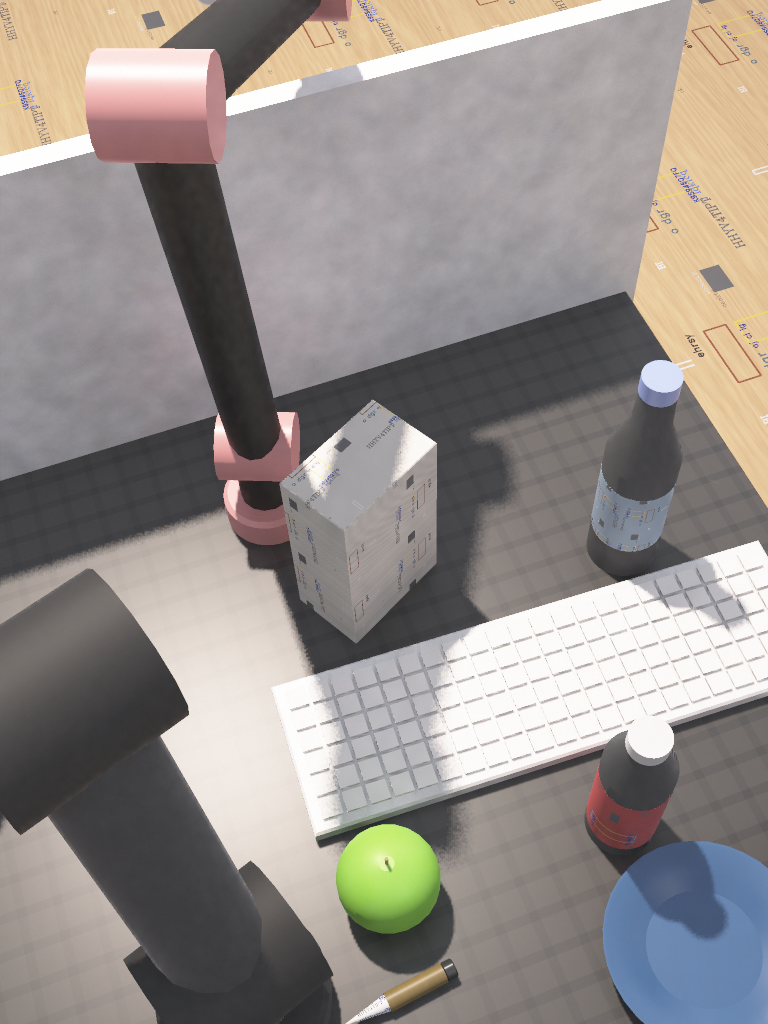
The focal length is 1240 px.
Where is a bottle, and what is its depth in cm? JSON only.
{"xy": [632, 787], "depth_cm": 82.9}
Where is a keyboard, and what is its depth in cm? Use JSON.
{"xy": [526, 689], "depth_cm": 98.7}
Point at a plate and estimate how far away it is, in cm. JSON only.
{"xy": [691, 936], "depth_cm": 89.0}
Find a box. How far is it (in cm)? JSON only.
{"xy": [363, 519], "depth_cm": 90.1}
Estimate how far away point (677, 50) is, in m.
1.011
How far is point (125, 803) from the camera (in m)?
0.634
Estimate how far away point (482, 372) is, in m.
1.190
